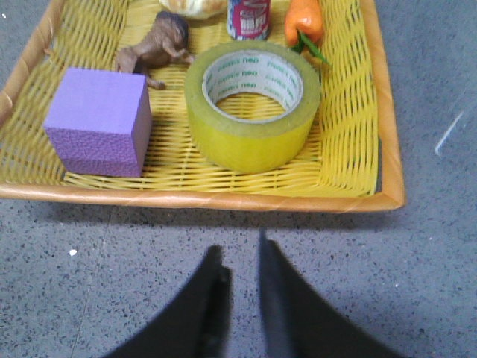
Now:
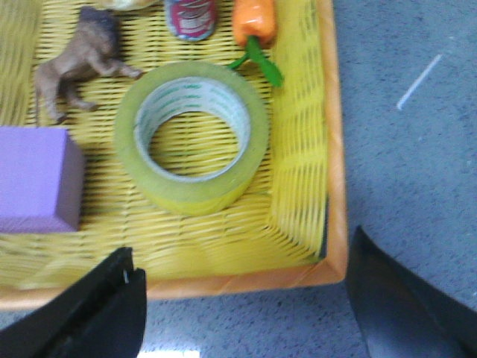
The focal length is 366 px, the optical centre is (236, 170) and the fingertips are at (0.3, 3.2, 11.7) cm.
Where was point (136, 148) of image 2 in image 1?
[203, 95]
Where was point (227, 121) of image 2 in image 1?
[279, 98]
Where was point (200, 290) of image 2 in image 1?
[259, 202]
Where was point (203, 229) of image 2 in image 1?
[256, 184]
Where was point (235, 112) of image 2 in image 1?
[288, 82]
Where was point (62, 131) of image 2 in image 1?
[142, 77]
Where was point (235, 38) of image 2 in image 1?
[286, 38]
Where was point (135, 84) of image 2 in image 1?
[203, 54]
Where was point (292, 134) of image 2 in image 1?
[341, 105]
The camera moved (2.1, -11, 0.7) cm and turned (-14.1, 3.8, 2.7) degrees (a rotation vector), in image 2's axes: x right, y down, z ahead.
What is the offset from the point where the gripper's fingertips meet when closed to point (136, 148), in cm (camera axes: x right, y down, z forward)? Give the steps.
Match in image 1: (203, 95)
Lens distortion: small
With the camera's turn undone = (203, 95) rotated by (14.1, -3.8, -2.7) degrees = (168, -5)
Shift in y = -5 − 148 = -153 px
Pixels from centre = -5 − 170 = -175 px
Depth = (focal length × move down − pixels from centre × move ahead) / shift = (366 × (-11) − (-175) × 0.7) / (-153) = (-4026 − (-122.5)) / (-153) = -3903.5 / (-153) = 25.5 cm
Right of the camera = (x − centre x) × depth / focal length = (136 − 236) × 25.5 / 366 = -7.0 cm
Down from the camera = (y − centre y) × depth / focal length = (148 − 170) × 25.5 / 366 = -1.5 cm
From the fingertips = (right, down, depth) − fingertips = (-7.0, -1.5, 25.5) − (0.3, 3.2, 11.7) = (-7.3, -4.7, 13.8) cm
Between the fingers? no
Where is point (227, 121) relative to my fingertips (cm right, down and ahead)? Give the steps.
Match in image 1: (279, 98)
Lens distortion: small
With the camera's turn undone = (279, 98) rotated by (14.1, -3.8, -2.7) degrees = (251, -3)
Shift in y = -3 − 121 = -124 px
Pixels from centre = -3 − 170 = -173 px
Depth = (focal length × move down − pixels from centre × move ahead) / shift = (366 × (-11) − (-173) × 0.7) / (-124) = (-4026 − (-121.1)) / (-124) = -3904.9 / (-124) = 31.5 cm
Right of the camera = (x − centre x) × depth / focal length = (227 − 236) × 31.5 / 366 = -0.8 cm
Down from the camera = (y − centre y) × depth / focal length = (121 − 170) × 31.5 / 366 = -4.2 cm
From the fingertips = (right, down, depth) − fingertips = (-0.8, -4.2, 31.5) − (0.3, 3.2, 11.7) = (-1.1, -7.4, 19.8) cm
Between the fingers? no
